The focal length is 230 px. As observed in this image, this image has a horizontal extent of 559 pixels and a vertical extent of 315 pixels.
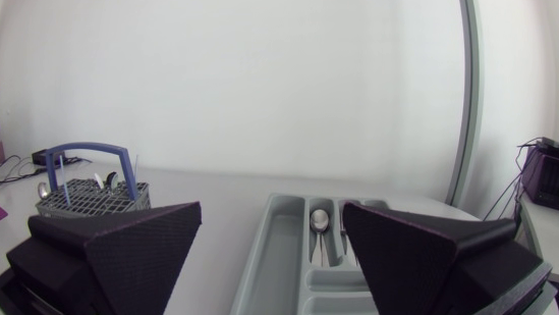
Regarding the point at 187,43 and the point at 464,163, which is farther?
the point at 187,43

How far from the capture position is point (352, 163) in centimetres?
80.6

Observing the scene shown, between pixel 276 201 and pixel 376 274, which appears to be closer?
pixel 376 274

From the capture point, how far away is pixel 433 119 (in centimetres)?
74.9

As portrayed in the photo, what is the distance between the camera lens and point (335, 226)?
0.454m

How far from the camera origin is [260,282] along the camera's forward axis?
1.095 feet

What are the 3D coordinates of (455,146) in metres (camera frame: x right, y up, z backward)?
(0.745, 0.039, -0.772)

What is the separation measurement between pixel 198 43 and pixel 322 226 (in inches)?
27.70

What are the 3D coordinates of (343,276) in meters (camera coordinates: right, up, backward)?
(0.097, -0.181, -0.308)

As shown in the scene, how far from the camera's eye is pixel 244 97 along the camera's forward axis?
756 mm

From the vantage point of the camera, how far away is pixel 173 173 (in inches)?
31.40

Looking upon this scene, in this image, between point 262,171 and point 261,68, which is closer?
point 261,68

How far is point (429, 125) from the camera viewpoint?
756 millimetres

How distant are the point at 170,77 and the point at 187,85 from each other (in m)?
0.079

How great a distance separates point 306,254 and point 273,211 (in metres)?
0.195

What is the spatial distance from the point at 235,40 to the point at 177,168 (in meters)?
0.521

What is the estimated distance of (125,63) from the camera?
2.382 ft
